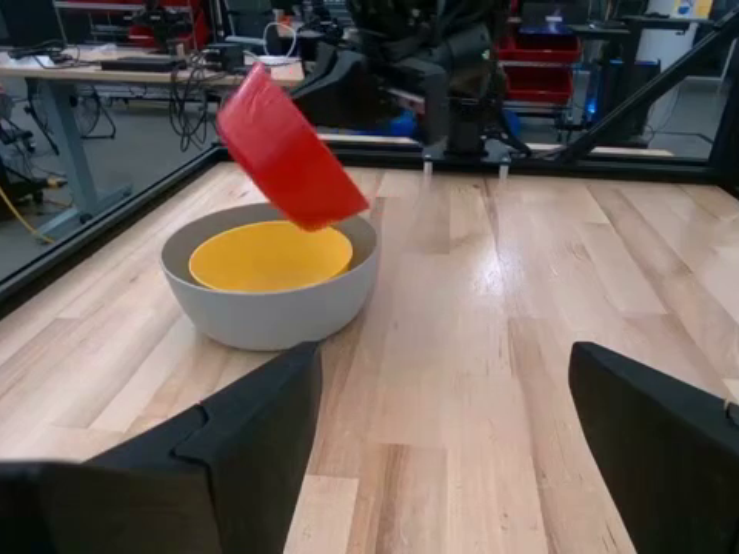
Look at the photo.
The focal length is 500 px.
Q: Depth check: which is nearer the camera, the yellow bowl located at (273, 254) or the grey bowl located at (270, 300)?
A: grey bowl
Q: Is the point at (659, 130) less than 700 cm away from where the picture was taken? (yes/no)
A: yes
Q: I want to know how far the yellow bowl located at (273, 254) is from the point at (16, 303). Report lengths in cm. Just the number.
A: 20.2
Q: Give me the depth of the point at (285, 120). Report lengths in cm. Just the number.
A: 28.3
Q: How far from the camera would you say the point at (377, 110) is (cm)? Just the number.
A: 38.8
